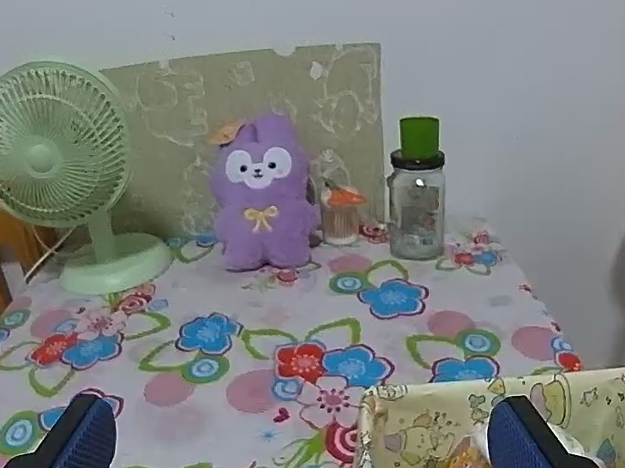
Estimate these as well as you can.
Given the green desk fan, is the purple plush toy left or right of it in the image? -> right
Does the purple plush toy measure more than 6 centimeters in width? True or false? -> true
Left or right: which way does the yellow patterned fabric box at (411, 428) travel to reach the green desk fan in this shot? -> left
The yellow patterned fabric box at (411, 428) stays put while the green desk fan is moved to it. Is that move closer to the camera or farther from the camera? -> closer
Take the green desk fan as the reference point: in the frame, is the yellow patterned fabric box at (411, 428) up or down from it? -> down
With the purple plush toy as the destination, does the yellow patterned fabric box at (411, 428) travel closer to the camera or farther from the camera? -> farther
